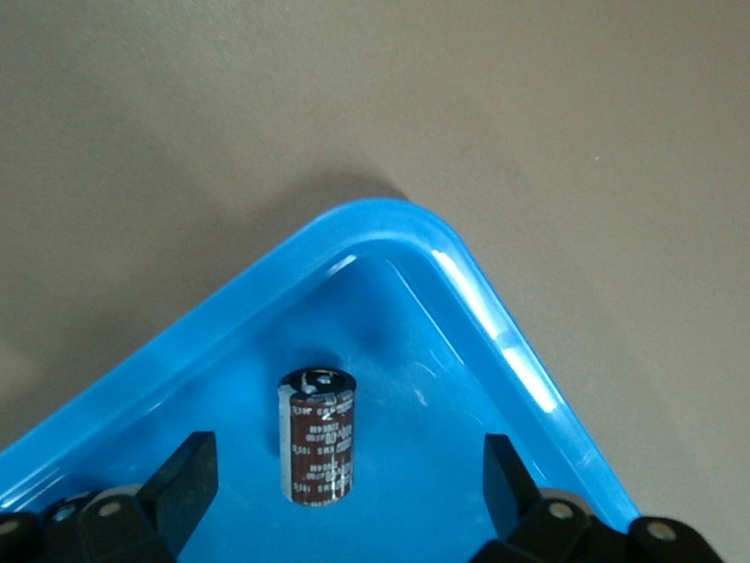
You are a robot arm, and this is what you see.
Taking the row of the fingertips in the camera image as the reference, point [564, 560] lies below it.
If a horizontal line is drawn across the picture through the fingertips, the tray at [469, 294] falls above it.
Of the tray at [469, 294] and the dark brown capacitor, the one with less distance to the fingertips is the dark brown capacitor.
